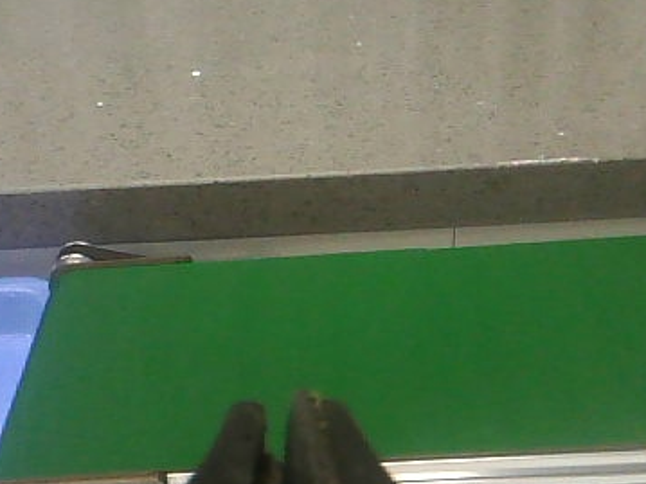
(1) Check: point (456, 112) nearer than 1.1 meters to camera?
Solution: Yes
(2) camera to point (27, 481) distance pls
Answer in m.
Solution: 0.366 meters
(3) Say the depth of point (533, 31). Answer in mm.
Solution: 684 millimeters
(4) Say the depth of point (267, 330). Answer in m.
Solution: 0.439 meters
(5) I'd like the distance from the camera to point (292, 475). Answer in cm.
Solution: 11.3 centimeters
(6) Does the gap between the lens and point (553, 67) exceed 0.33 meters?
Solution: Yes
